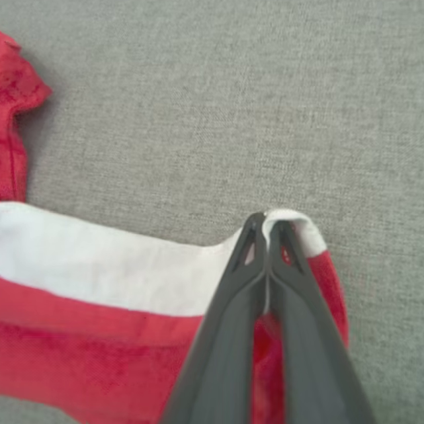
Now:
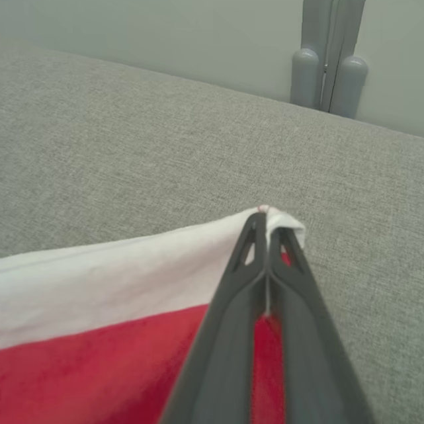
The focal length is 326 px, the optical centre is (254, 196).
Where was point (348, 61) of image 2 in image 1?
out of view
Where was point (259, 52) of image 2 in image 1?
out of view
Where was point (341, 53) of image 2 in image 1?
out of view
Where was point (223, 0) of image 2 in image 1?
out of view
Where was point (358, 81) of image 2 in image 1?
out of view
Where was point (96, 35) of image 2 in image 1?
out of view
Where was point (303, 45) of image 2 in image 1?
out of view
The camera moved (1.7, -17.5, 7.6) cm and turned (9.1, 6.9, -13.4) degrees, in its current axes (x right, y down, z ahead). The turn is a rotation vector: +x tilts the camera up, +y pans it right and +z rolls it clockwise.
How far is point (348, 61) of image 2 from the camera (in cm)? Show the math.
Match in image 1: out of view, so can't triangulate
Estimated depth: about 45.7 cm
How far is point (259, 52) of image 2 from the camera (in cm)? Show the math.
Match in image 1: out of view, so can't triangulate
Estimated depth: about 50.0 cm
